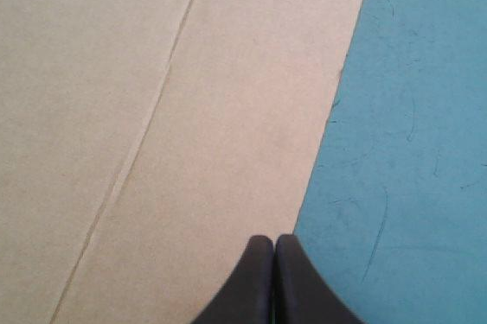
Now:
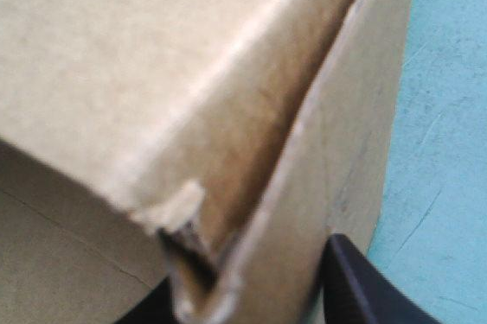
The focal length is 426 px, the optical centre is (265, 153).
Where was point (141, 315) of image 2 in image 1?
on the gripper
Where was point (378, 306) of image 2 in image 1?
on the gripper
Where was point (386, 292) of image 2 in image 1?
on the gripper
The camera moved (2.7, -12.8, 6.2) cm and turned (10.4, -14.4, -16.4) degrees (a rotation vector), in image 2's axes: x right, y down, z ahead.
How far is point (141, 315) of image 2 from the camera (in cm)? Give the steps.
Same point in image 1: it moves with the camera, so can't triangulate
Estimated depth ~ 7.9 cm
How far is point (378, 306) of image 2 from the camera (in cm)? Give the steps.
Same point in image 1: it moves with the camera, so can't triangulate
Estimated depth ~ 8.2 cm
